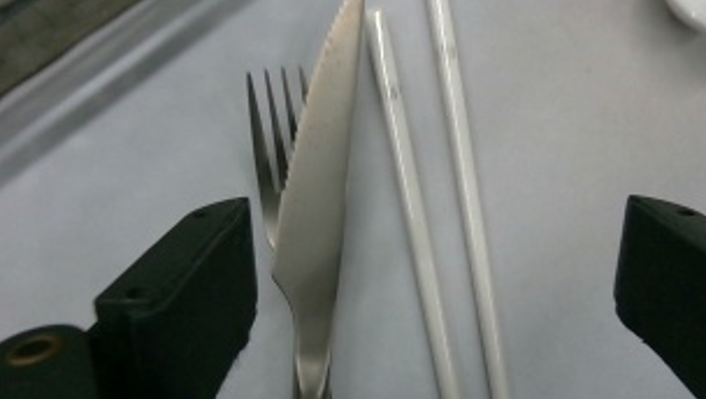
depth at the surface at x=258, y=177 - 0.175m.
depth at the surface at x=177, y=186 - 0.177m.
depth at the surface at x=140, y=265 - 0.078m.
